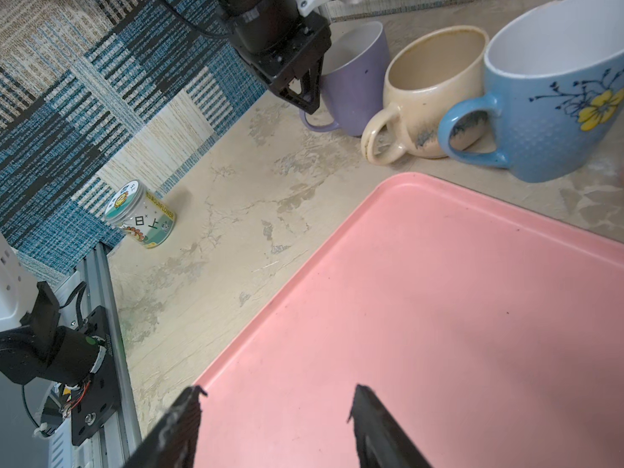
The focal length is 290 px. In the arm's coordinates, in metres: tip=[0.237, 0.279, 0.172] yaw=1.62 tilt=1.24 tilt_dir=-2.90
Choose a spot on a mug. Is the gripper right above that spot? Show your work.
Mug: at (354, 77)
Where the gripper would land: (381, 458)
Offset right in the picture ≈ 0.069 m, ignoring height (the point only appears left of the landing spot because of the viewpoint)
Offset up in the picture ≈ 0.302 m
Picture right, in the arm's axes = (cos(yaw), sin(yaw)) = (cos(1.62), sin(1.62)) = (-0.049, 0.999)
Picture up, in the arm's axes = (-sin(yaw), cos(yaw)) = (-0.999, -0.049)
Move = offset right × picture right + offset up × picture up = 0.069 × (-0.049, 0.999) + 0.302 × (-0.999, -0.049) = (-0.305, 0.054) m
Target = tip + move = (0.237, 0.279) + (-0.305, 0.054) = (-0.068, 0.333) m
Distance to move = √((-0.305)² + 0.054²) = 0.310 m
Lined up (within 0.02 m)? 0.310 ≥ 0.02, so no
